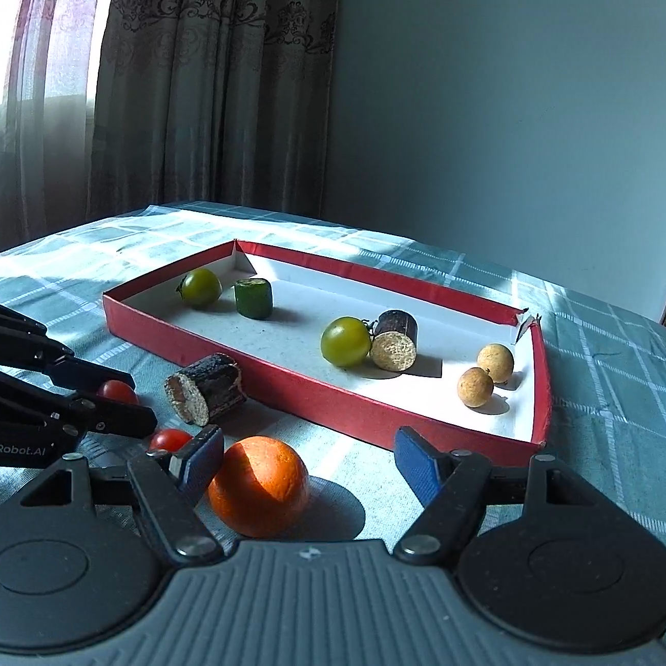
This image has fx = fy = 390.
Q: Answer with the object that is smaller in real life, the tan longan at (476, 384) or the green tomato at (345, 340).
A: tan longan
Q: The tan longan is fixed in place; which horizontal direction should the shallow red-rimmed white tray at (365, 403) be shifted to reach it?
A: right
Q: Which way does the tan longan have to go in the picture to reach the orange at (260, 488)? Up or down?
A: down
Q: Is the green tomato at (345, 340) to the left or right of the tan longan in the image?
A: left
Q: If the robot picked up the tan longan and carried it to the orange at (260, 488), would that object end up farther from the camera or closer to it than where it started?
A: closer
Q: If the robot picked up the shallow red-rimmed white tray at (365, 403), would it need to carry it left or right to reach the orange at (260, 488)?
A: left
